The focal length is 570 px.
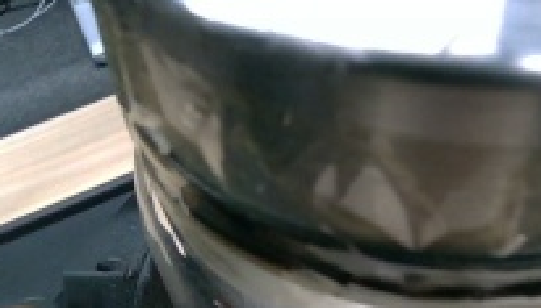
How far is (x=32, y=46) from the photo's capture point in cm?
175.4

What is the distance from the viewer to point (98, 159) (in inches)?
14.48

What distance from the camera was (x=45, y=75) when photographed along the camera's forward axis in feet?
5.33

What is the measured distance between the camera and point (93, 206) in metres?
0.32

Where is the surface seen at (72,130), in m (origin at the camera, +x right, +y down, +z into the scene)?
(-0.130, -0.015, 0.395)

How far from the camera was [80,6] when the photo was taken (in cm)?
173.2

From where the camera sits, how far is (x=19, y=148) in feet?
1.27

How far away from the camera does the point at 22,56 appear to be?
172.0 cm

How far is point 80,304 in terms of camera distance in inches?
2.99

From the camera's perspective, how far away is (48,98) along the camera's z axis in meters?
1.54

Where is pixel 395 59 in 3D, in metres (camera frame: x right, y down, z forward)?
(0.009, -0.007, 0.041)
